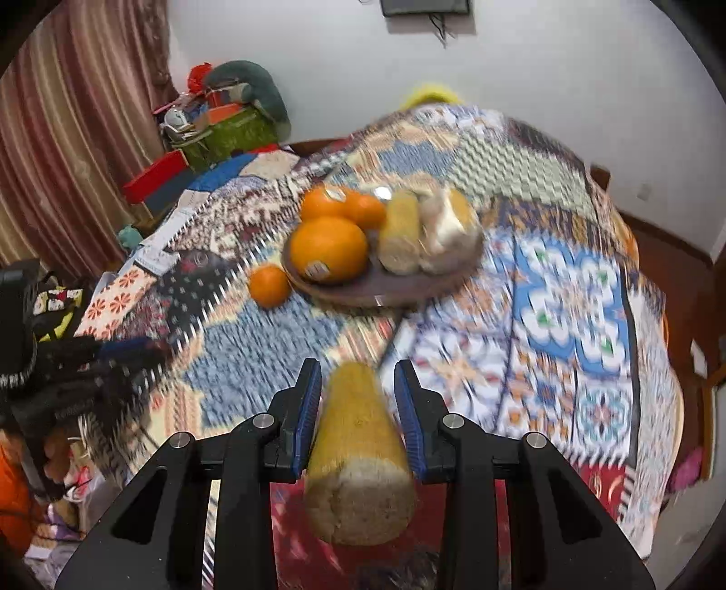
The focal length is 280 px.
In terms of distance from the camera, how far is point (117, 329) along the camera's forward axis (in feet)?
0.825

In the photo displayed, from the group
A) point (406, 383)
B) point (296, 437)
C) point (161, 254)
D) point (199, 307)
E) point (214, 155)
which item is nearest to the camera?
point (296, 437)

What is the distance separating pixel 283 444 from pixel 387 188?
368mm

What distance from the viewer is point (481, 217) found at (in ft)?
0.976

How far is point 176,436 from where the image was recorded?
0.214 feet

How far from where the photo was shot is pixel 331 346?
0.661ft

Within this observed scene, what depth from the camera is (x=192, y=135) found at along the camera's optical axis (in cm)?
122.3

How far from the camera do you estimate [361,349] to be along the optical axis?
0.196 meters

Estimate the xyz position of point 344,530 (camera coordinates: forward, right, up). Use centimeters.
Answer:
(6.5, -0.3, -7.1)

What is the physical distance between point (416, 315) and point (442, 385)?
60 mm

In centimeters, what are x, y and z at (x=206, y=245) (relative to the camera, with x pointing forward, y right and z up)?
(30.6, -18.2, 6.8)

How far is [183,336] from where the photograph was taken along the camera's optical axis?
0.228 meters

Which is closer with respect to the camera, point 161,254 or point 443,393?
point 443,393

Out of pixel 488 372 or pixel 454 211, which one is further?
pixel 454 211

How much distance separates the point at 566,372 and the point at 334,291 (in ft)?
0.630

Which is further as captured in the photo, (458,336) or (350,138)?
(350,138)

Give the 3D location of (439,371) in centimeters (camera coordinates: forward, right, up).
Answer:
(17.3, 5.5, -4.6)

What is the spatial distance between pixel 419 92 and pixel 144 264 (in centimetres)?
137.1

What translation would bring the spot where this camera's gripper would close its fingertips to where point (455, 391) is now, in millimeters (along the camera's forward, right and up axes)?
(33, 62, -20)

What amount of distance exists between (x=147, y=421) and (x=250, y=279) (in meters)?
0.154

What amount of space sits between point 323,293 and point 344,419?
5.12 inches

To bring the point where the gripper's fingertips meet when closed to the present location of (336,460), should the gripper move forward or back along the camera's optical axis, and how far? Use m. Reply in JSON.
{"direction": "back", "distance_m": 0.053}

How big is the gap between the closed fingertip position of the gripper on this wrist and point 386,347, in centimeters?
6.8

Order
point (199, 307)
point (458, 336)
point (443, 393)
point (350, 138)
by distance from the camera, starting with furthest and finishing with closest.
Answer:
point (350, 138) > point (199, 307) > point (458, 336) > point (443, 393)

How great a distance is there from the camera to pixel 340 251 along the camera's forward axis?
0.208 metres

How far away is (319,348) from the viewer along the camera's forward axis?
203 mm

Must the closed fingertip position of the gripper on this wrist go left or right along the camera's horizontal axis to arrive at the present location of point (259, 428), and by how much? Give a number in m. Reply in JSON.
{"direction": "left", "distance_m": 0.030}
